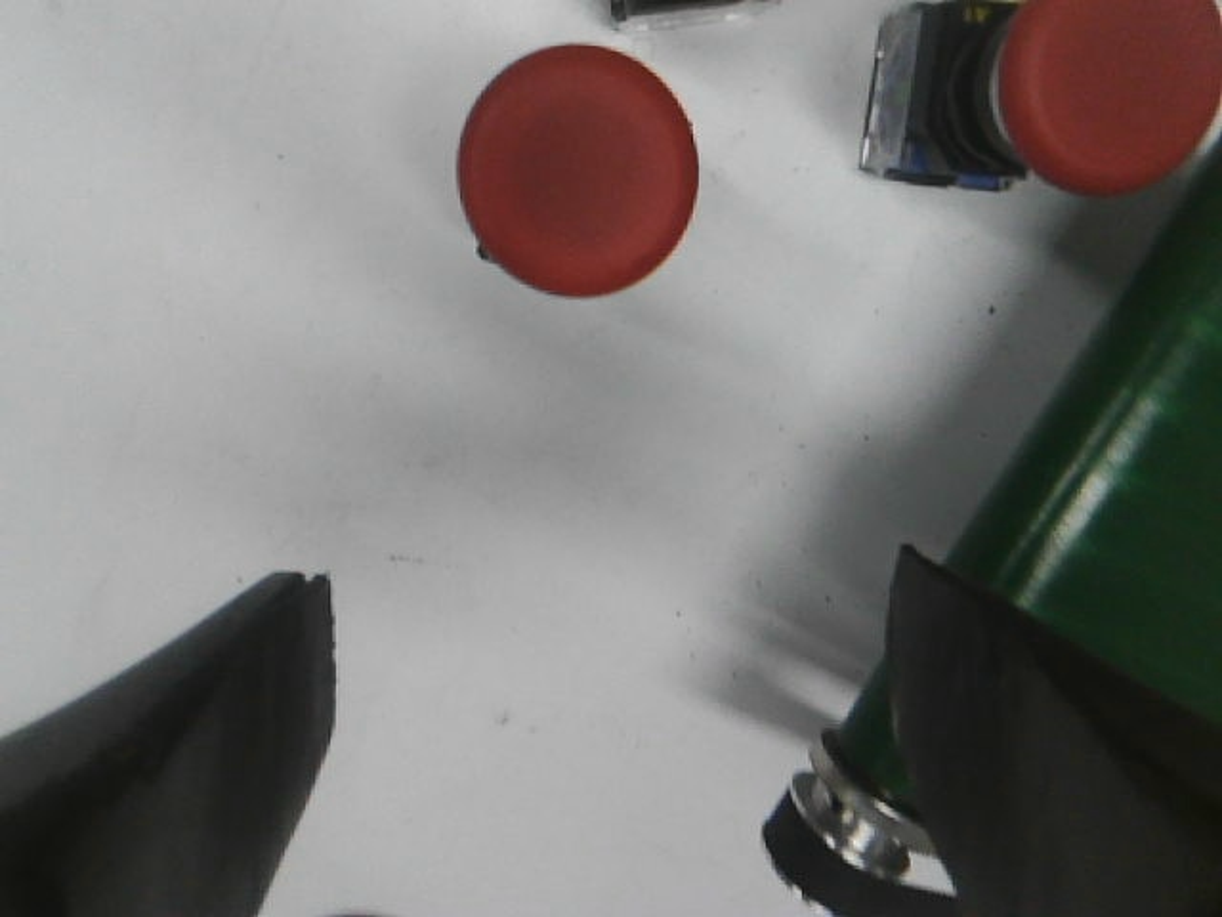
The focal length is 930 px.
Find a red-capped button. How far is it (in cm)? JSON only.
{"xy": [1110, 86], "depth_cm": 15.3}
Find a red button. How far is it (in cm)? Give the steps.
Position in the image: (579, 176)
Opposite edges: (578, 46), (578, 295)
Apparent size = 295 - 46 = 249 px
Actual size: about 3.8 cm
Distance from the camera = focal length * actual size / apparent size = 930 * 3.8 / 249 = 14.2 cm
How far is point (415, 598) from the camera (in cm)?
24.2
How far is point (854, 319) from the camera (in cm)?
23.6
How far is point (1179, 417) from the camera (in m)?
0.17
